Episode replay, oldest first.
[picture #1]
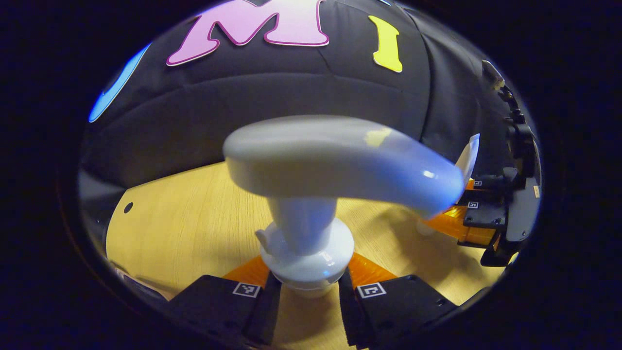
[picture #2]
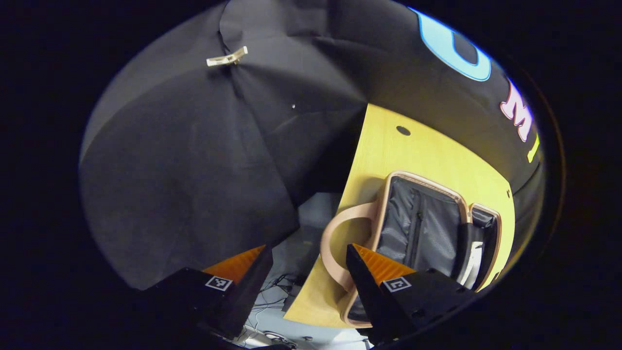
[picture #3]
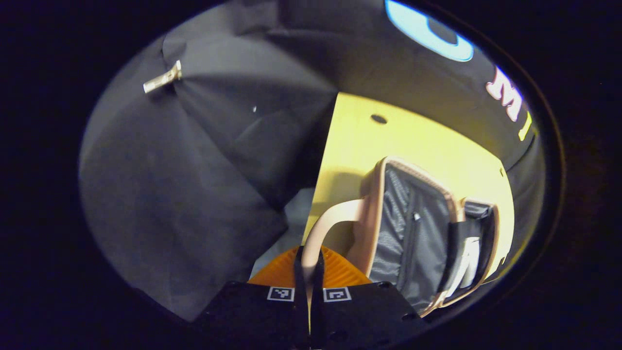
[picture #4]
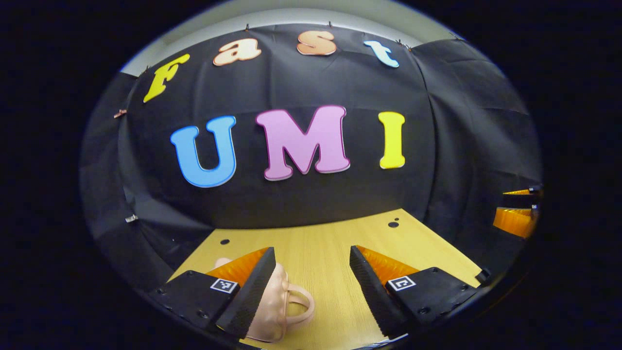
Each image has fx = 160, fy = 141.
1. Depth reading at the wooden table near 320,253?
57.3 centimetres
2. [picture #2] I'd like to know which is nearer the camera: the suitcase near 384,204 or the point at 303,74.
the suitcase near 384,204
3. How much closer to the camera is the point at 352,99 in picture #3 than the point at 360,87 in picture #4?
11.4 centimetres
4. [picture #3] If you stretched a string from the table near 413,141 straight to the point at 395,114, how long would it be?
14.1 centimetres
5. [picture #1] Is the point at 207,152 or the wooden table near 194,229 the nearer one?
the wooden table near 194,229
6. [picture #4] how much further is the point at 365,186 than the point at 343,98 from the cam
13.7 centimetres
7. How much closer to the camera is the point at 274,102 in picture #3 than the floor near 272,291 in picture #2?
29.2 centimetres
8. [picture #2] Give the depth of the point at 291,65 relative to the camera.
32.6 centimetres
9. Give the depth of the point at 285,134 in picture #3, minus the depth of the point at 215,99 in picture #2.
31.0 centimetres
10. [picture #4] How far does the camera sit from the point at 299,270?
47.7 centimetres
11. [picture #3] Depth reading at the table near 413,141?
38.9 centimetres
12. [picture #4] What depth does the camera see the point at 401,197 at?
78.2 centimetres
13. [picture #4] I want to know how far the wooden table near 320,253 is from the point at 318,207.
24.8 centimetres
